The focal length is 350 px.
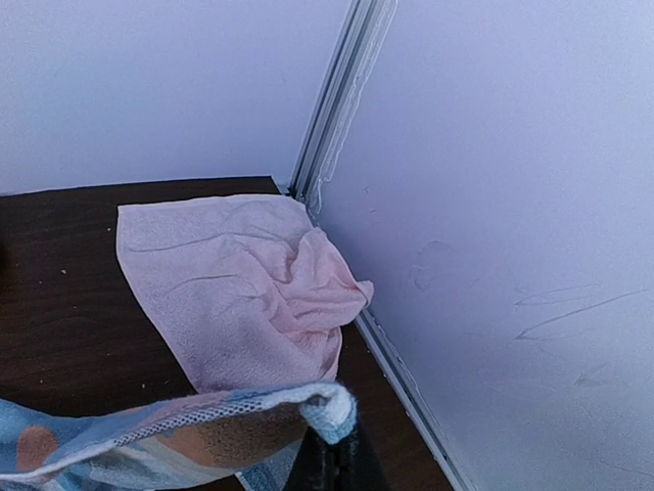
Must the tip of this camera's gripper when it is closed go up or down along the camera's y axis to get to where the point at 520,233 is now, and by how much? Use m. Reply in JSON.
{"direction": "up", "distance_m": 0.063}

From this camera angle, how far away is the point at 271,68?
17.18 inches

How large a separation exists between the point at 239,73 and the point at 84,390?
420mm

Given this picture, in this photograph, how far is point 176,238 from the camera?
15.96 inches

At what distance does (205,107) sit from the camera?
0.44 metres

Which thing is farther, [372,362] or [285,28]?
[285,28]

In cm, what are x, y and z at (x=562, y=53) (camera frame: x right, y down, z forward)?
(19.6, -16.1, 21.9)

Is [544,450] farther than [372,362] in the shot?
No

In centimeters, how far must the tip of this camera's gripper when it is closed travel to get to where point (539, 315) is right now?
26.2

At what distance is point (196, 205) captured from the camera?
0.46 metres

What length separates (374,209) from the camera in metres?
0.47

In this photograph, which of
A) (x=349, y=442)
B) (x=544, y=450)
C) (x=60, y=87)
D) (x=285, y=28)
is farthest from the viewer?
(x=285, y=28)

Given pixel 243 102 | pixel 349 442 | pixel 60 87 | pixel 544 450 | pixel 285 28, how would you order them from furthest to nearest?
pixel 243 102 > pixel 285 28 > pixel 60 87 > pixel 544 450 > pixel 349 442

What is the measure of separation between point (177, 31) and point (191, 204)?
0.776 ft

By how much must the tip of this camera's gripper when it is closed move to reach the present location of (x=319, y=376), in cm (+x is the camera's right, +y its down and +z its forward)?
(-1.4, 7.4, 22.4)

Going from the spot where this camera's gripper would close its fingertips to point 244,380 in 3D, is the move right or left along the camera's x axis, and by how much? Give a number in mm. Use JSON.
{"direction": "left", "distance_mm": 80}

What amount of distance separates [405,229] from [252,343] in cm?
22.8

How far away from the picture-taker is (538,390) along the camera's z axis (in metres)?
0.27

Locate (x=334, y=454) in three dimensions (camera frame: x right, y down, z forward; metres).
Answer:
(0.001, 0.049, 0.070)

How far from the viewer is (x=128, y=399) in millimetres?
256

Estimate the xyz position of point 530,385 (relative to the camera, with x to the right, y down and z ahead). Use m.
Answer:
(0.193, 0.138, 0.280)

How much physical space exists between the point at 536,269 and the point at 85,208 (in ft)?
1.77

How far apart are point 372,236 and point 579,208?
11.33 inches

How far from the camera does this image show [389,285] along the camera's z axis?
45.8cm

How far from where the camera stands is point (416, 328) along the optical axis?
419 mm

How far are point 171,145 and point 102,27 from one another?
20.0 centimetres
